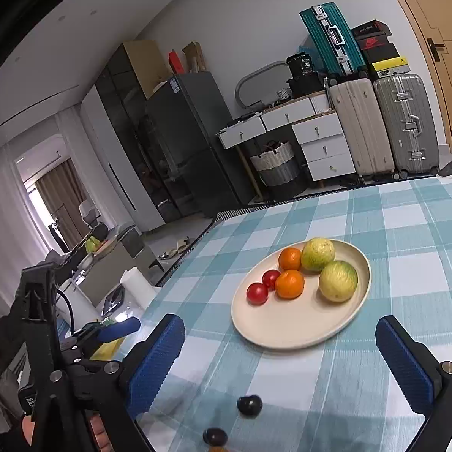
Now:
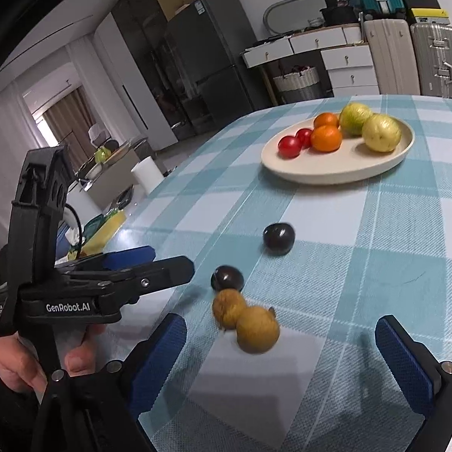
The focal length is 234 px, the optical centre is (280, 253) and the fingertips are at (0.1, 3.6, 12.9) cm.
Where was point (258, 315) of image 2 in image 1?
out of view
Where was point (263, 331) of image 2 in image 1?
out of view
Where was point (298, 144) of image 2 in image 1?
[265, 291]
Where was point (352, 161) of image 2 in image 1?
[313, 312]
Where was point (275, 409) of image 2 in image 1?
out of view
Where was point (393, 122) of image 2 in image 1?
[349, 272]
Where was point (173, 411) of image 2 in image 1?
out of view
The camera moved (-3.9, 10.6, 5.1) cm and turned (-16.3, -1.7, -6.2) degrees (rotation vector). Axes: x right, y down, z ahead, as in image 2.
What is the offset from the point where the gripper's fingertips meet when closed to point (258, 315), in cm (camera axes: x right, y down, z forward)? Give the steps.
Same point in image 1: out of view, so can't triangulate
Estimated depth ≈ 14.1 cm
Right of the camera = (x - centre x) × depth / focal length = (258 - 280) × 14.1 / 234 = -1.3 cm
Down from the camera = (y - centre y) × depth / focal length = (315 - 253) × 14.1 / 234 = 3.7 cm
From the fingertips = (right, down, depth) - fingertips = (-1.3, 3.7, 14.1) - (0.1, 3.6, 12.9) = (-1.4, 0.1, 1.2) cm
If I closed now, would that point be between the fingertips? maybe
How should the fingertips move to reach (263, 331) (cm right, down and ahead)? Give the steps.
Same point in image 1: out of view, so can't triangulate
Estimated depth ≈ 13.6 cm
Right of the camera ≈ -1.0 cm
Down from the camera ≈ 4.7 cm
From the fingertips = (right, down, depth) - fingertips = (-1.0, 4.7, 13.6) - (0.1, 3.6, 12.9) = (-1.1, 1.1, 0.7) cm
If I closed now, would that point be between the fingertips? maybe
